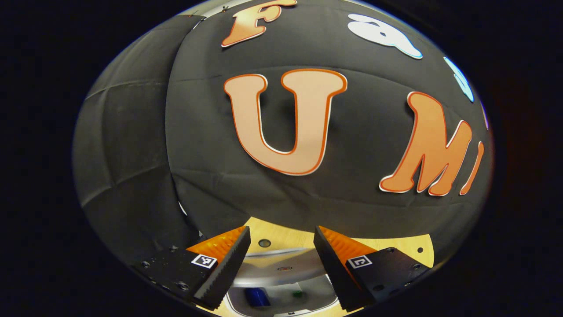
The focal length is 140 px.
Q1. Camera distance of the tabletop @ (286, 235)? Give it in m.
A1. It's about 0.463 m away.

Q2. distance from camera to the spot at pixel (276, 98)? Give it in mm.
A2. 306 mm or so.

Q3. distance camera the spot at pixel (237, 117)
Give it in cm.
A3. 36.8 cm.

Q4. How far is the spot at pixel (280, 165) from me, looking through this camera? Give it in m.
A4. I'd say 0.382 m.

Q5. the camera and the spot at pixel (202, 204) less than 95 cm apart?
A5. Yes.

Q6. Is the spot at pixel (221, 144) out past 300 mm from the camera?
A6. Yes.

